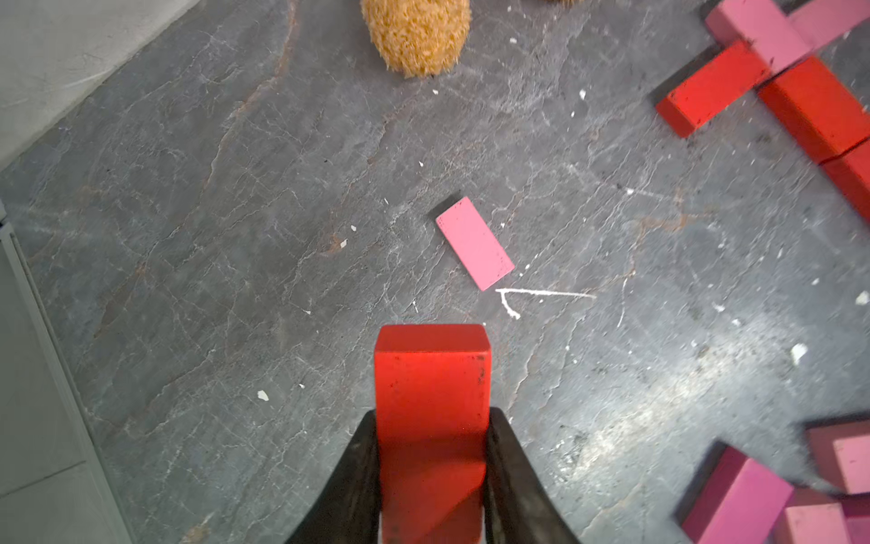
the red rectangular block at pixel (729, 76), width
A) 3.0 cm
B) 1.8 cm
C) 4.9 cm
A
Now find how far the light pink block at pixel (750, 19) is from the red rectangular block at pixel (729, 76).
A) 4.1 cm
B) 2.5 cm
A
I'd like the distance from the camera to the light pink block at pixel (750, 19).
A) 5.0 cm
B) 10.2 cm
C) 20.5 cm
C
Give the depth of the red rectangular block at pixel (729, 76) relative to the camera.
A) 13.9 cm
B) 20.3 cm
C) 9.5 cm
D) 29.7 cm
B
